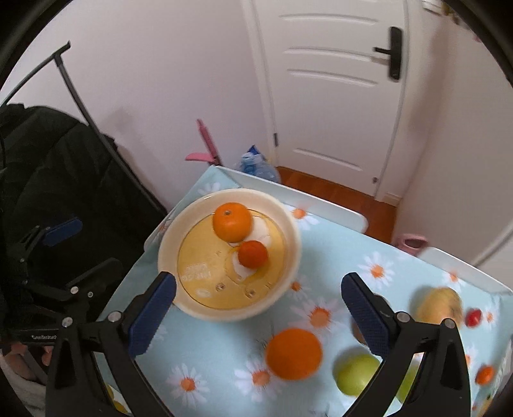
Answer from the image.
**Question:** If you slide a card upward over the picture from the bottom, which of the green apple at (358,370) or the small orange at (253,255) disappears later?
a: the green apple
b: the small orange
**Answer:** b

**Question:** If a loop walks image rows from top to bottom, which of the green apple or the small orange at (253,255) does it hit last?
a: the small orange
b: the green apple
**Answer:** b

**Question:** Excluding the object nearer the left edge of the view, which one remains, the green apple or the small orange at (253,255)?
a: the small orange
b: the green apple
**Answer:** b

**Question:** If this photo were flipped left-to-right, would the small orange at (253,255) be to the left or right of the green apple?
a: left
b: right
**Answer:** b

